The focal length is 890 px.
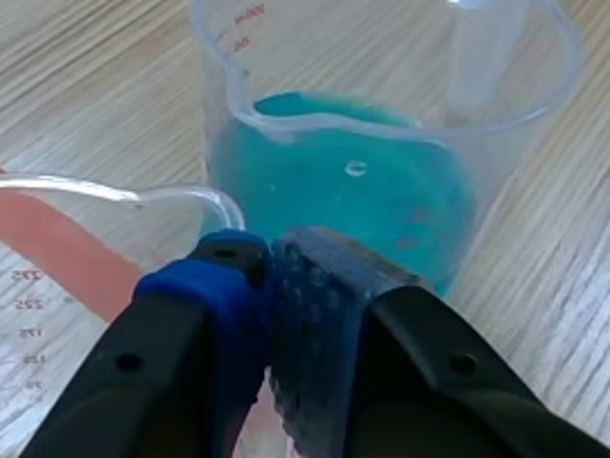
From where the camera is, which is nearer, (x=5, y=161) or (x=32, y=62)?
(x=5, y=161)

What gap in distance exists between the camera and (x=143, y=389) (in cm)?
8.9

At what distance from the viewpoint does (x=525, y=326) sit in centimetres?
28.3

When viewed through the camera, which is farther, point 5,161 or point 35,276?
point 5,161

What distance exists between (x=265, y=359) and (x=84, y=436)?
0.151 ft

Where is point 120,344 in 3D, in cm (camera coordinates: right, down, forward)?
(-2.1, 1.3, 9.8)

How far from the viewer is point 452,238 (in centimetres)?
23.7

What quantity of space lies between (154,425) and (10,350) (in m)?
0.12

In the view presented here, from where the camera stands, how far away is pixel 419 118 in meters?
0.28

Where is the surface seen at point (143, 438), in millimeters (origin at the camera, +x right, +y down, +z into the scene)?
(-15, 20, 83)

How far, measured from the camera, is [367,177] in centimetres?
20.5

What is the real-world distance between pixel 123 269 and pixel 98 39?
177 millimetres

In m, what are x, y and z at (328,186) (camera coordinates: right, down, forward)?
(0.005, -0.010, 0.208)

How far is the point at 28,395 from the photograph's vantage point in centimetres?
21.2

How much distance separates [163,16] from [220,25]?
119 millimetres

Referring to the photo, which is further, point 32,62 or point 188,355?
point 32,62

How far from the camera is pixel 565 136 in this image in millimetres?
346

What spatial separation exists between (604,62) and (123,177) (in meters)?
0.21

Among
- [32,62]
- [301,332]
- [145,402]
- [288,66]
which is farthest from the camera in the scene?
[32,62]

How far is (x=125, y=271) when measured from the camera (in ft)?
0.60

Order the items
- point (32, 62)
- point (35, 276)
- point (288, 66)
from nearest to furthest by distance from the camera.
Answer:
1. point (35, 276)
2. point (288, 66)
3. point (32, 62)

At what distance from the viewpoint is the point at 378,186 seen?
20.8 cm
